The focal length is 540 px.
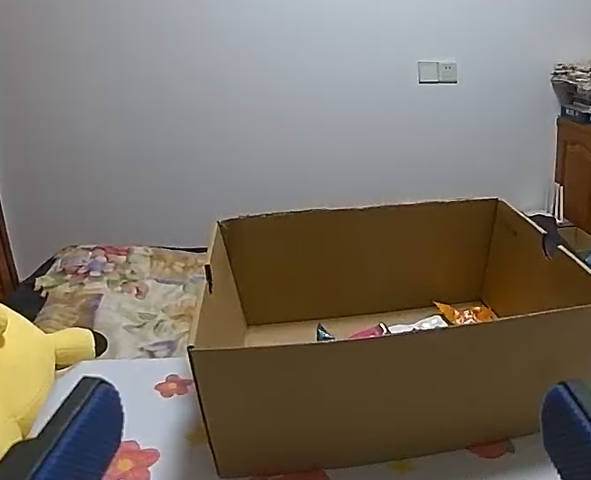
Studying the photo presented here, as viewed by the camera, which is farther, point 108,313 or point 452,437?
point 108,313

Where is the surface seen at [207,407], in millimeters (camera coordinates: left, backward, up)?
(60, -348, -113)

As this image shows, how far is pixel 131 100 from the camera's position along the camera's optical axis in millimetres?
2074

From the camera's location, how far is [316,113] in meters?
2.16

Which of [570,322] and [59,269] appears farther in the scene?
[59,269]

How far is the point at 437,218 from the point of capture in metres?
0.56

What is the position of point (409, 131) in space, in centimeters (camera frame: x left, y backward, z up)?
(-48.1, -221.3, 46.0)

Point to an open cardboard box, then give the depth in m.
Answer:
(400, 405), 0.357 m

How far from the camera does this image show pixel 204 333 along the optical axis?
0.37 m

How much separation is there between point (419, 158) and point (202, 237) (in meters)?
1.00

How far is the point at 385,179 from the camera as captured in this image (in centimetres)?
228.2

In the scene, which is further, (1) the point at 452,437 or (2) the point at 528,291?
(2) the point at 528,291

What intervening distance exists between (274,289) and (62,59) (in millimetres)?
1875

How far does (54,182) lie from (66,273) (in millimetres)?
989

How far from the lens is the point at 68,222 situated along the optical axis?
87.98 inches

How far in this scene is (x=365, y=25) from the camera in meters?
2.04

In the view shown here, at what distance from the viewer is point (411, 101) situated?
7.110 feet

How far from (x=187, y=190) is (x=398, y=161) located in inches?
35.56
